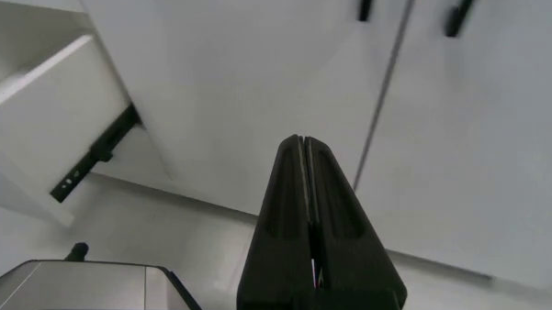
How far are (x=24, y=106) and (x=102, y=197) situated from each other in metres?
0.485

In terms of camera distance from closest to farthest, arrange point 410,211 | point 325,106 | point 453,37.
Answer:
point 453,37, point 325,106, point 410,211

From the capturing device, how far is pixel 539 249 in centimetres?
53.0

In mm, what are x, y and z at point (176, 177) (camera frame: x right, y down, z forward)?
(-221, 50, 668)

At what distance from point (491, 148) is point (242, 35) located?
347 millimetres

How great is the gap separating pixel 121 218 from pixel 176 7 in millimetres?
610

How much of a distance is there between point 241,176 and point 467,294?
0.644 meters

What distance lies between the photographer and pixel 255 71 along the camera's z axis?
14.62 inches

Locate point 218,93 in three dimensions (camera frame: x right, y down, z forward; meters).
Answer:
(-0.081, -0.088, 0.421)

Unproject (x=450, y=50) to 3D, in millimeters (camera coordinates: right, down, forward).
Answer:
(177, -106, 295)

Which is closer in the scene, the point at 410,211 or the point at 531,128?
the point at 531,128

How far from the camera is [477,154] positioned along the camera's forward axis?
0.394 m

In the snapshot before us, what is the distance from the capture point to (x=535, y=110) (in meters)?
0.320

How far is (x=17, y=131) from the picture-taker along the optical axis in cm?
36.6

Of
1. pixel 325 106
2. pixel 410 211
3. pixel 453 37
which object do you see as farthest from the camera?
pixel 410 211

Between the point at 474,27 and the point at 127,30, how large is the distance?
392mm

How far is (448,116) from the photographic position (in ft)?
1.177

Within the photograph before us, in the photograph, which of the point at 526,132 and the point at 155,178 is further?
the point at 155,178

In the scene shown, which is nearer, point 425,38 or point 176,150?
point 425,38

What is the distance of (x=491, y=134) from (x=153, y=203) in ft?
2.427

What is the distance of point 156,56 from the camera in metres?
0.398

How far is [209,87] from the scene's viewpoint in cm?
41.5

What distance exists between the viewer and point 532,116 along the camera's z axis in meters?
0.328
